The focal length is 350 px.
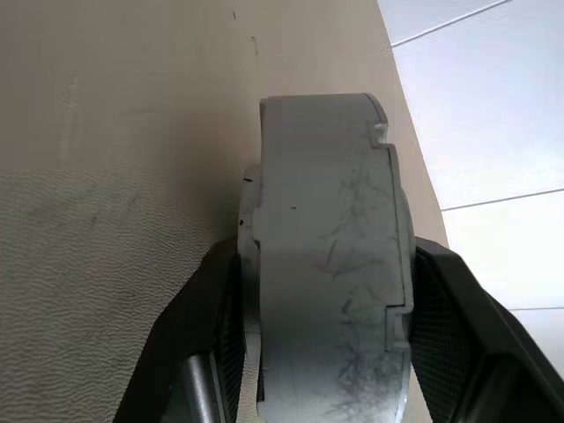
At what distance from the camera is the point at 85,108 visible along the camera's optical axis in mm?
93

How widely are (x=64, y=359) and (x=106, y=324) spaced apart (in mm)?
11

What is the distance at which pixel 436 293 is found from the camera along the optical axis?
7.0cm

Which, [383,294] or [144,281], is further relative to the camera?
[144,281]

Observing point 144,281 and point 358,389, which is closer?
point 358,389

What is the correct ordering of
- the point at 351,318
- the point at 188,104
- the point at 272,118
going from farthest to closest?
1. the point at 188,104
2. the point at 272,118
3. the point at 351,318

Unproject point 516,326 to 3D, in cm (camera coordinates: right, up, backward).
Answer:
(4.3, -2.1, -6.4)

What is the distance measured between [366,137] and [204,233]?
0.196ft

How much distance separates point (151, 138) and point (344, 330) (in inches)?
3.14

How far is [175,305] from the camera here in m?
0.068

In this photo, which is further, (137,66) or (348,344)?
(137,66)

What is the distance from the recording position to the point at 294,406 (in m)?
0.073

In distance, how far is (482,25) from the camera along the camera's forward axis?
544mm

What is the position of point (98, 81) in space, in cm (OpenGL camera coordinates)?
(-5.2, 3.7, -9.8)

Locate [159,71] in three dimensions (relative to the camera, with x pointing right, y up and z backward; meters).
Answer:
(-0.041, 0.048, -0.117)

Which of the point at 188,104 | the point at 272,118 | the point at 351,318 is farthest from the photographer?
the point at 188,104

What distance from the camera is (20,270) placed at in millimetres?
72

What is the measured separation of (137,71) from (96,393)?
91 mm

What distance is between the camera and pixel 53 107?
86 mm

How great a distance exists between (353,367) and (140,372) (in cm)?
4.0

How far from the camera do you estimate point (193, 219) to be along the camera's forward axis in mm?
112

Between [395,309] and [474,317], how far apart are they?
0.014m

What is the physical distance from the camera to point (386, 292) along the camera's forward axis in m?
0.068
